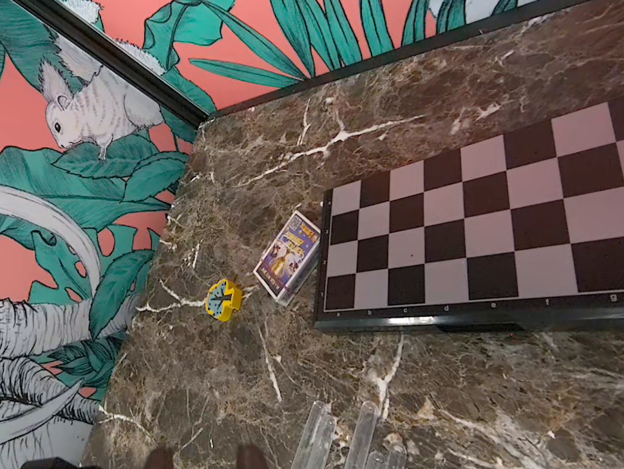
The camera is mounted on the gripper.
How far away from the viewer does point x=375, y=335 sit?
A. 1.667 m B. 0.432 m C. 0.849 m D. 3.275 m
B. 0.432 m
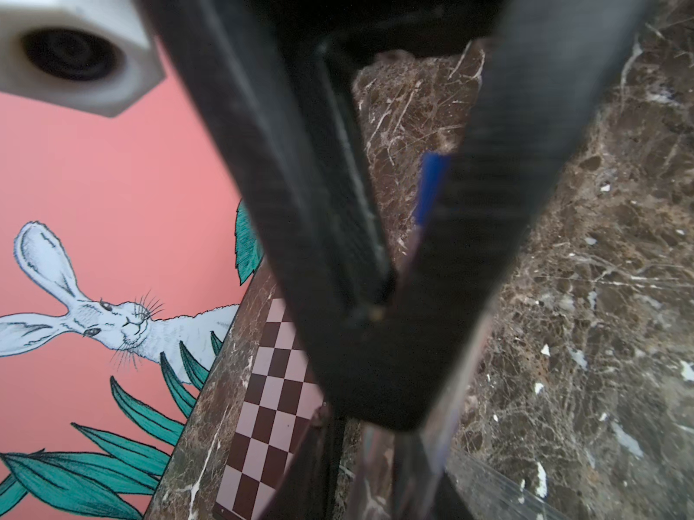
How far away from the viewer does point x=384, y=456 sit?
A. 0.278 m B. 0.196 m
A. 0.278 m
